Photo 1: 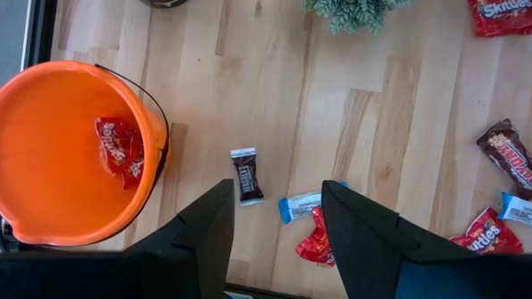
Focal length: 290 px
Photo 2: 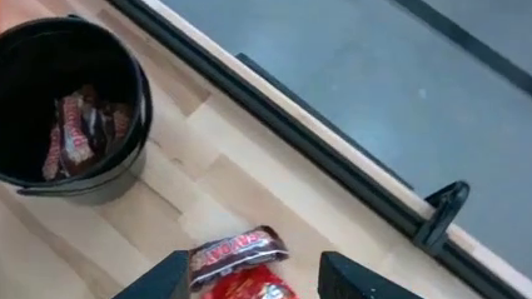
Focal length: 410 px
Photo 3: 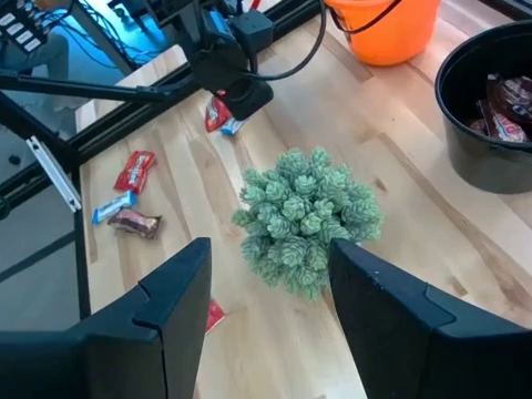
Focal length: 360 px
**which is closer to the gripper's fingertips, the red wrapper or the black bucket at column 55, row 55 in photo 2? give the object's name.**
the red wrapper

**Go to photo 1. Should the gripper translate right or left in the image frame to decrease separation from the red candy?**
right

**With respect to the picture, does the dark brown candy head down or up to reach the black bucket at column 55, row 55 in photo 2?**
up

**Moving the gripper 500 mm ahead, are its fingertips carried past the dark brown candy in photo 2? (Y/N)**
Y

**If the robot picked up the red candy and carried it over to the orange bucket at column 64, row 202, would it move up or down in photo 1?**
down

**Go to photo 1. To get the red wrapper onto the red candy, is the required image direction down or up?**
up

